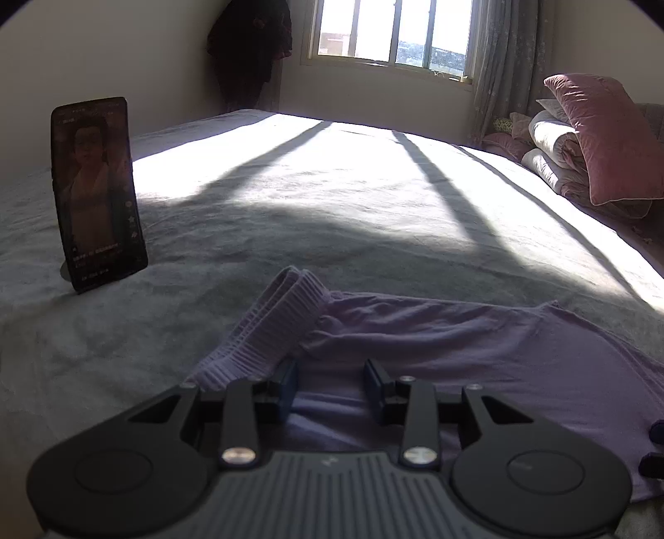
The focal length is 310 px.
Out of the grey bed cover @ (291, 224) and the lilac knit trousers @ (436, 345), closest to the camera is the lilac knit trousers.
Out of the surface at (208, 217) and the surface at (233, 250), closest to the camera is the surface at (233, 250).
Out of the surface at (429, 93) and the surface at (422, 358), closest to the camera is the surface at (422, 358).
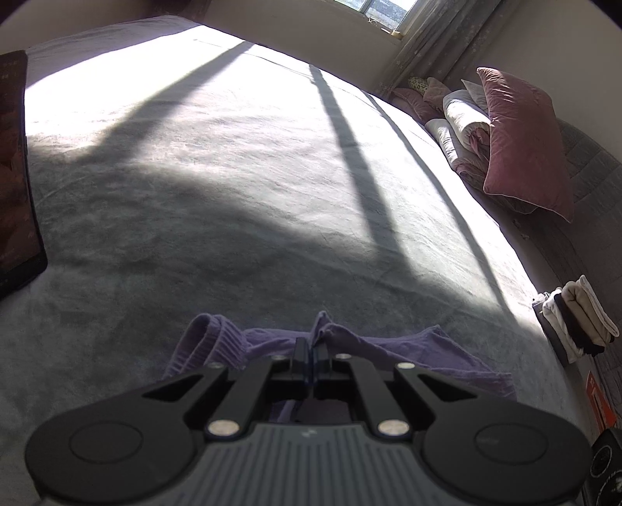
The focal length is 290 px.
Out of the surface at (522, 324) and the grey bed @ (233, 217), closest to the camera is the grey bed @ (233, 217).
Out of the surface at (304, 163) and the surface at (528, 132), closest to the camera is the surface at (304, 163).
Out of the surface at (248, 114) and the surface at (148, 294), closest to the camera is the surface at (148, 294).
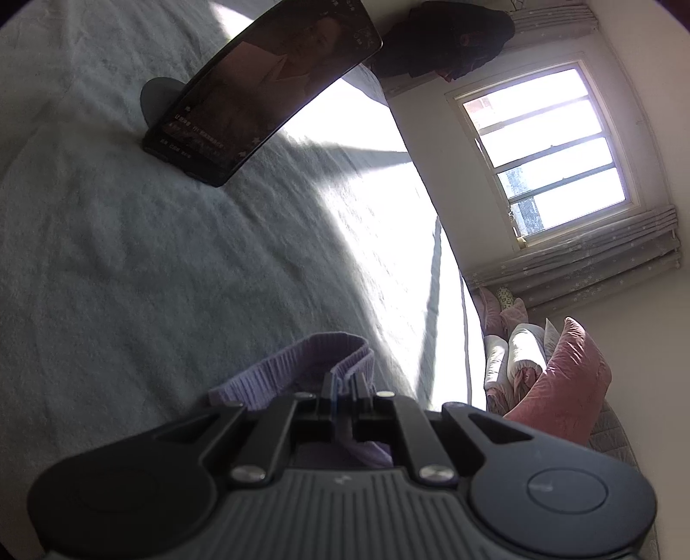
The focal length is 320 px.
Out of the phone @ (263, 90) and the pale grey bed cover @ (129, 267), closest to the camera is the pale grey bed cover.
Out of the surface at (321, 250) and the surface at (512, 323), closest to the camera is the surface at (321, 250).
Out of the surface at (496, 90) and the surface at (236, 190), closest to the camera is the surface at (236, 190).
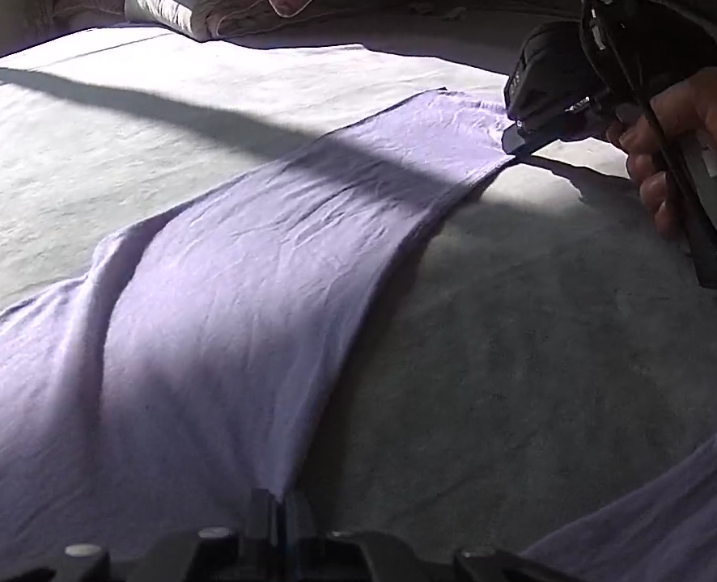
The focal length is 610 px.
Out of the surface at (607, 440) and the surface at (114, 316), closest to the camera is the surface at (607, 440).
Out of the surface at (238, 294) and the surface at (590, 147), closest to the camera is the surface at (238, 294).
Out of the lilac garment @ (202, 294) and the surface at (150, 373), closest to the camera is the surface at (150, 373).
